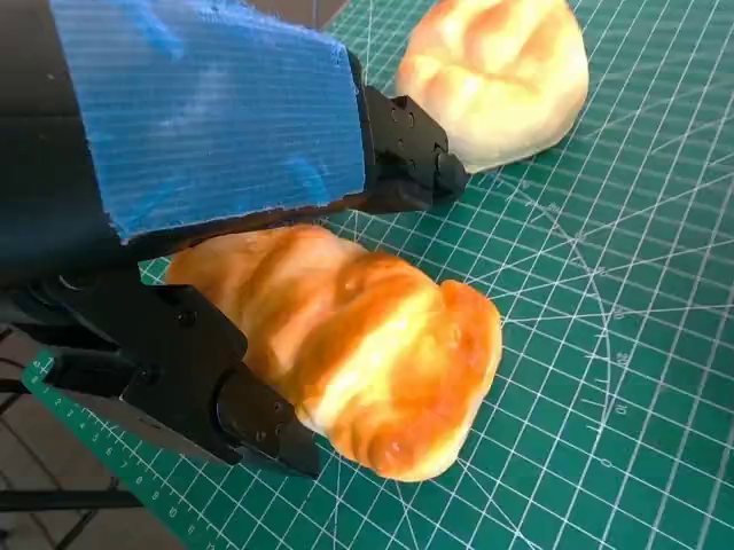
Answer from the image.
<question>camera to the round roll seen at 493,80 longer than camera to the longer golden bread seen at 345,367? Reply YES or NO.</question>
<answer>YES</answer>
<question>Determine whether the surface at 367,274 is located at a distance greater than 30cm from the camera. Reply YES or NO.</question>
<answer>NO</answer>
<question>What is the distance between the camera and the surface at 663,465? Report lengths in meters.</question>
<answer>Around 0.121m.</answer>
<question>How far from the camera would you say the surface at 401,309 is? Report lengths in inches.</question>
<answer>Roughly 4.9in from the viewpoint.</answer>
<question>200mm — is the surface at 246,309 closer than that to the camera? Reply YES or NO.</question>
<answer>YES</answer>
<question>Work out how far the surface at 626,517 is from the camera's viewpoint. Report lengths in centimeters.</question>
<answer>11.8cm.</answer>
